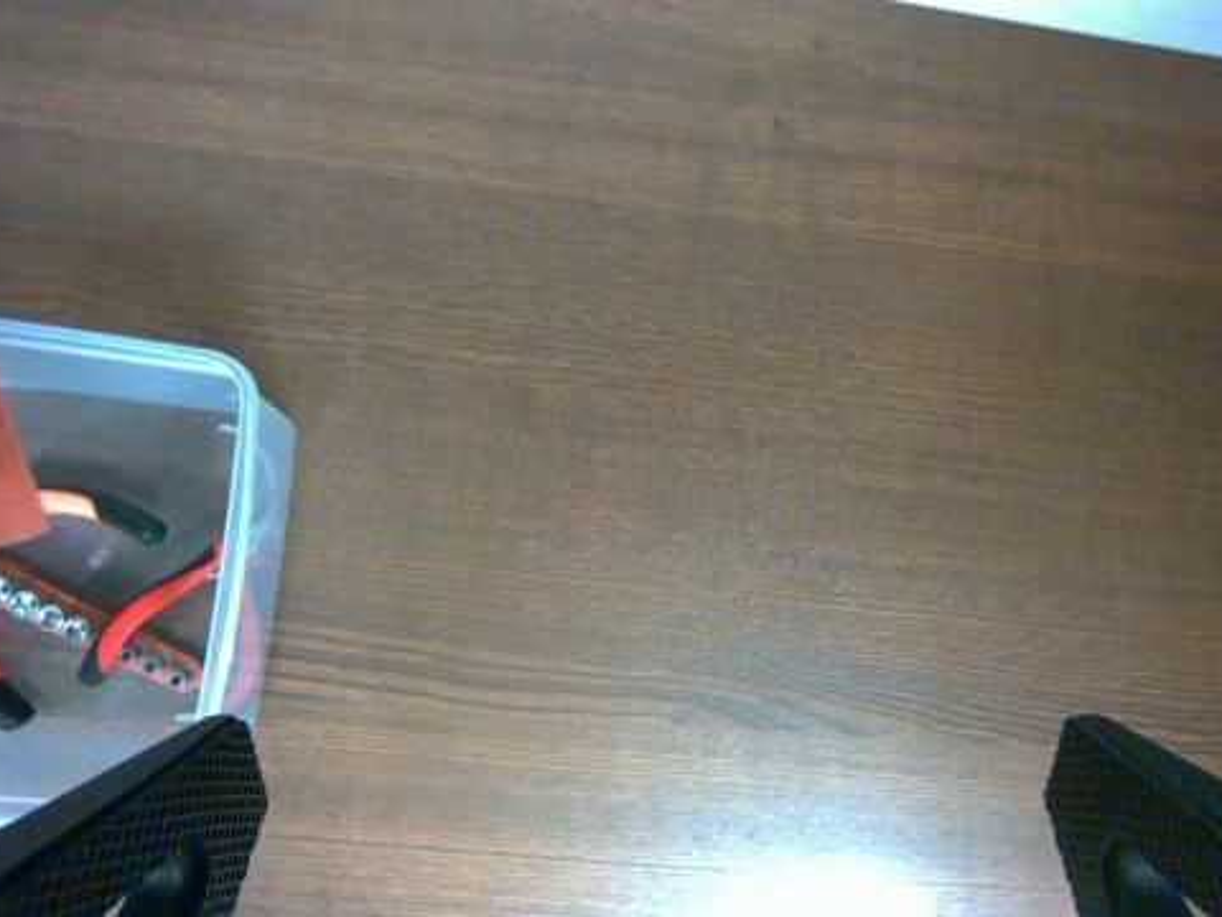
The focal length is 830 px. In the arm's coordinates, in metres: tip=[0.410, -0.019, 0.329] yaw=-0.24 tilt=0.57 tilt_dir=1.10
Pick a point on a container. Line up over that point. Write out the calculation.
Container: pixel (146, 419)
Where the gripper would land: (555, 603)
Error right in the image ~ -0.207 m
Error up in the image ~ 0.091 m
Image right, in the arm's axes = (cos(yaw), sin(yaw)) = (cos(-0.24), sin(-0.24)) = (0.971, -0.238)
Image up, in the arm's axes = (-sin(yaw), cos(yaw)) = (0.238, 0.971)
Move = error right * image right + error up * image up = -0.207 * (0.971, -0.238) + 0.091 * (0.238, 0.971) = (-0.179, 0.138) m
Goal = tip + move = (0.410, -0.019) + (-0.179, 0.138) = (0.231, 0.119) m
Distance to move = sqrt((-0.179)**2 + 0.138**2) = 0.226 m
Lined up to begin with (within 0.02 m)? 0.226 >= 0.02, so no
